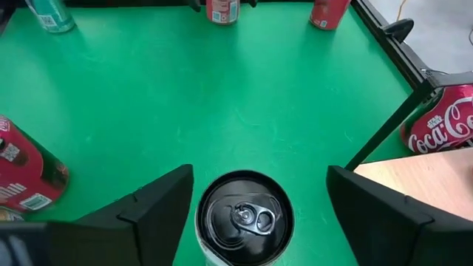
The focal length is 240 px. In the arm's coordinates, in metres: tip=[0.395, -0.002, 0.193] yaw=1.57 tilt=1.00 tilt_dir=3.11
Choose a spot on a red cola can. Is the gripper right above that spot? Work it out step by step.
Red cola can: at (33, 172)
Where the gripper would land: (256, 200)
Gap right in the picture: about -0.208 m
Gap up in the picture: about 0.058 m
Picture right, in the arm's axes = (cos(yaw), sin(yaw)) = (cos(1.57), sin(1.57)) = (0.001, 1.000)
Picture up, in the arm's axes = (-sin(yaw), cos(yaw)) = (-1.000, 0.001)
Move = gap right * picture right + gap up * picture up = -0.208 * (0.001, 1.000) + 0.058 * (-1.000, 0.001) = (-0.058, -0.208) m
Target = tip + move = (0.395, -0.002) + (-0.058, -0.208) = (0.337, -0.210) m
Length of the move = sqrt((-0.058)^2 + (-0.208)^2) = 0.216 m
Lined up (within 0.02 m)? 0.216 >= 0.02, so no
